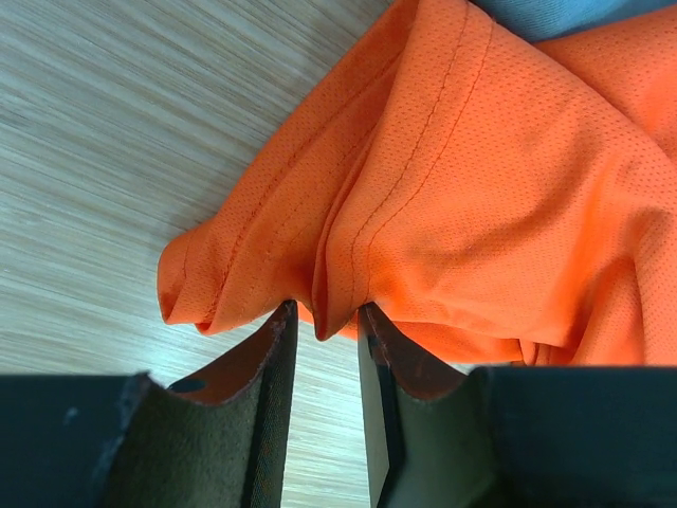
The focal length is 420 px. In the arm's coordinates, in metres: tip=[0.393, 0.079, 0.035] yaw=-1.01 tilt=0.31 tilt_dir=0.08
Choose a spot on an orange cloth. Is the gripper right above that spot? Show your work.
Orange cloth: at (473, 180)
Going straight down, the gripper lands at: (329, 304)
Gap right in the image ≈ 0.043 m
Gap up in the image ≈ 0.047 m
Image right, in the arm's axes = (cos(yaw), sin(yaw)) = (cos(-1.01), sin(-1.01)) = (0.532, -0.847)
Image up, in the arm's axes = (-sin(yaw), cos(yaw)) = (0.847, 0.532)
Move = gap right × image right + gap up × image up = 0.043 × (0.532, -0.847) + 0.047 × (0.847, 0.532) = (0.063, -0.011) m
Target = tip + move = (0.393, 0.079) + (0.063, -0.011) = (0.456, 0.068) m
Distance to move = √(0.063² + (-0.011)²) = 0.064 m
Lined up (within 0.02 m)? 0.064 ≥ 0.02, so no
